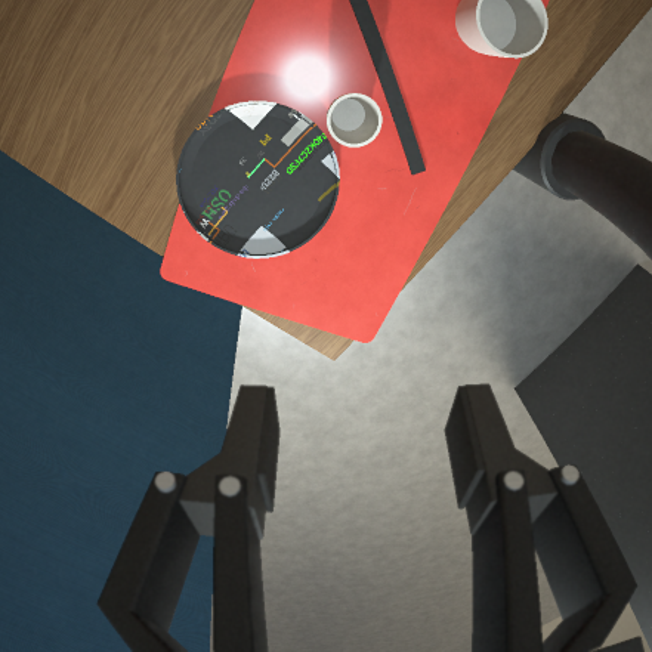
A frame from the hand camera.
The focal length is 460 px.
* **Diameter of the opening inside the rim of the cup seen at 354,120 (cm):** 4.1
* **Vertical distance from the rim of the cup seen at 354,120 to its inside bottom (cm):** 4.1
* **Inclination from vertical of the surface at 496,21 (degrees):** 90
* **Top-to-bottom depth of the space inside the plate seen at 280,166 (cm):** 0.8
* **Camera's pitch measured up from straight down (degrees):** 34
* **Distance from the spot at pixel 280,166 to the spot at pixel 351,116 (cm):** 8.1
